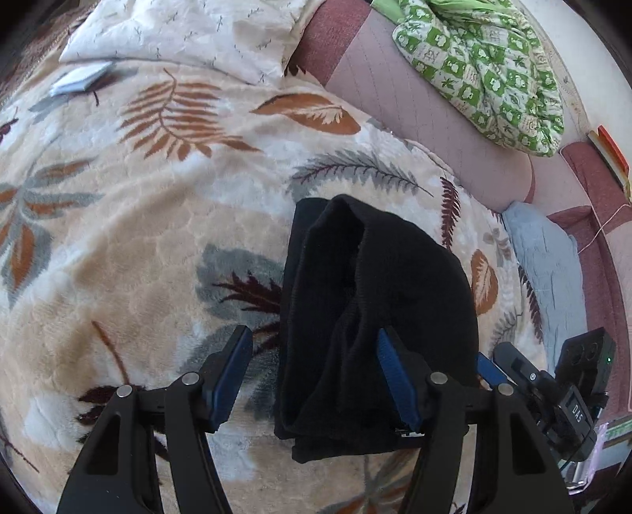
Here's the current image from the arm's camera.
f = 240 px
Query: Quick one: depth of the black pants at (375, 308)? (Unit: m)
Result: about 0.122 meters
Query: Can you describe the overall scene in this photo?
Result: A folded black garment lies on a cream bedspread printed with brown and grey leaves, with black gripper jaws with blue pads reaching toward it. A white patterned pillow, a green and white patterned fabric bundle and a light blue cloth are around the edges. Pink and maroon upholstery runs along the far side.
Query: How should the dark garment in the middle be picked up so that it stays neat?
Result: Grip all its layers together and lift gently.
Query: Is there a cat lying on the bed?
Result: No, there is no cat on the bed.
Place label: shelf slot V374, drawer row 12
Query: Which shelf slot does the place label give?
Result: The label gives shelf slot V374.
